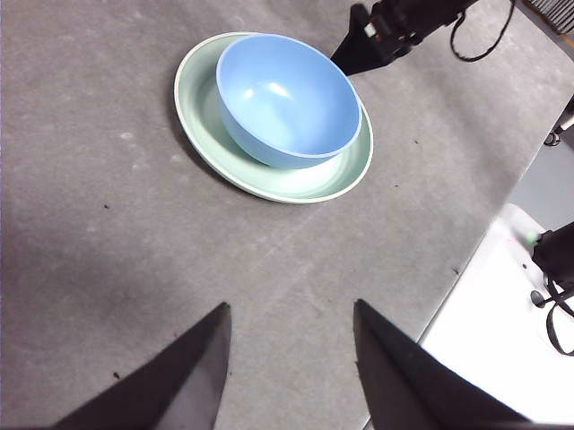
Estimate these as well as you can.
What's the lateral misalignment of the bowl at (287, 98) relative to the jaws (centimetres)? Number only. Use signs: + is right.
-0.8
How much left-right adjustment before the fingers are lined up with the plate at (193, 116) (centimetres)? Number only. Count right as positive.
-9.0
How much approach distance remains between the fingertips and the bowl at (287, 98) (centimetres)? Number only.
33.9
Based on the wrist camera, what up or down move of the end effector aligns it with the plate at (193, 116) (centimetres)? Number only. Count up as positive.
2.7
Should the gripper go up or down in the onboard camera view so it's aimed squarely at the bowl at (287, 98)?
up
